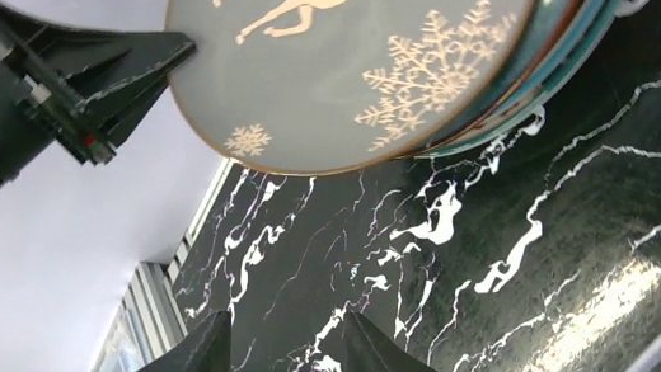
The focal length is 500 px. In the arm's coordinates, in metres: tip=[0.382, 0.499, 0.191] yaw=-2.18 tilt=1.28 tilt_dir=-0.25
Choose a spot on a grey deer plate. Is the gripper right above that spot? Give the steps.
Grey deer plate: pixel (340, 55)
Spot straight below the gripper: (545, 343)
Error right in the picture ≈ -0.047 m
Error up in the picture ≈ 0.153 m
Picture right, in the arm's axes = (cos(yaw), sin(yaw)) = (cos(-2.18), sin(-2.18)) = (-0.572, -0.820)
Picture up, in the arm's axes = (-sin(yaw), cos(yaw)) = (0.820, -0.572)
Move = error right × picture right + error up × picture up = -0.047 × (-0.572, -0.820) + 0.153 × (0.820, -0.572) = (0.152, -0.049) m
Goal = tip + move = (0.382, 0.499) + (0.152, -0.049) = (0.534, 0.450) m
Length of the move = √(0.152² + (-0.049)²) = 0.160 m
Lined up (within 0.02 m)? 0.160 ≥ 0.02, so no
